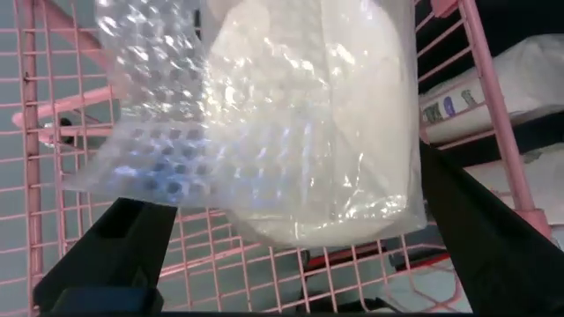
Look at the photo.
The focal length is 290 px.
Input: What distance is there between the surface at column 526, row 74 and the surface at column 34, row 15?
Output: 48.5 centimetres
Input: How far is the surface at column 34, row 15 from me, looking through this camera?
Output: 29.1 centimetres
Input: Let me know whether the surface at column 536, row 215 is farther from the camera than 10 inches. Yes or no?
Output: no
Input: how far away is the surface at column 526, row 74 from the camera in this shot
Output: 26.6 centimetres
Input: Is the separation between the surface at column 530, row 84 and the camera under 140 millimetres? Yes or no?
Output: no
